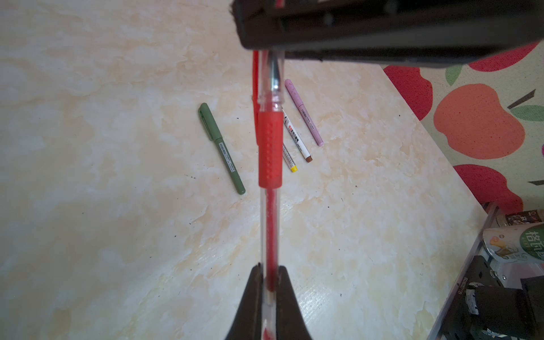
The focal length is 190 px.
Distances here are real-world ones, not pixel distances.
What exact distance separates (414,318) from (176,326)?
0.332 metres

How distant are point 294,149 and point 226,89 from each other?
0.148 m

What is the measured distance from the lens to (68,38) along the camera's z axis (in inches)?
10.10

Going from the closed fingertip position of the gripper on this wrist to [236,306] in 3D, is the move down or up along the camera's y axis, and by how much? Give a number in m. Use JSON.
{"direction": "down", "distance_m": 0.095}

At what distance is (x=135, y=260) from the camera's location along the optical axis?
0.642ft

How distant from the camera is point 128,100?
0.255m

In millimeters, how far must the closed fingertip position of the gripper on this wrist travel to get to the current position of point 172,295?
159

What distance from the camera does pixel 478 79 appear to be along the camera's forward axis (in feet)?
1.489

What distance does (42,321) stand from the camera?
0.523 ft

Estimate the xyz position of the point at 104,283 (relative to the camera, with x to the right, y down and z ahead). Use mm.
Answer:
(-156, 104, 181)

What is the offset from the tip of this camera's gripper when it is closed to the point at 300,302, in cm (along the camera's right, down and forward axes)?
(4.1, 10.8, 14.3)

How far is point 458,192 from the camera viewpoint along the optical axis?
455 mm

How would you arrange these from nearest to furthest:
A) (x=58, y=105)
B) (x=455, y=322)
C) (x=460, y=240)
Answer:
1. (x=58, y=105)
2. (x=455, y=322)
3. (x=460, y=240)

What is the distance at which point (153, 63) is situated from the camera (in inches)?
11.37

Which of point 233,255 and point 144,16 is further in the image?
point 144,16

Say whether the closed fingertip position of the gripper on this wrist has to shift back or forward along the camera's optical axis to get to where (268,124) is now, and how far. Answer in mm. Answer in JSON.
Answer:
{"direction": "back", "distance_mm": 21}

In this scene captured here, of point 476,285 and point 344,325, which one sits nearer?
point 344,325

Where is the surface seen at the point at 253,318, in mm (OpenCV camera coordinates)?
(-5, 47, 63)

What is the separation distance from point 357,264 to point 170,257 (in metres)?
0.257

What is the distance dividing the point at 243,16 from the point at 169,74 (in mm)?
281

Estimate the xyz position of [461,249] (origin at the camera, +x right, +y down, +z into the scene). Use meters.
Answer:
(0.391, 0.157, 0.383)

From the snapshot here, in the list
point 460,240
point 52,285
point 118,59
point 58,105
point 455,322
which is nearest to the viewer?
point 52,285

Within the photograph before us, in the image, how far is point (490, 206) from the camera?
48.8cm

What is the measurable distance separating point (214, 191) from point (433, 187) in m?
0.477

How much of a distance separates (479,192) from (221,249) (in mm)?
691

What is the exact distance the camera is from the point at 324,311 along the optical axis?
244mm
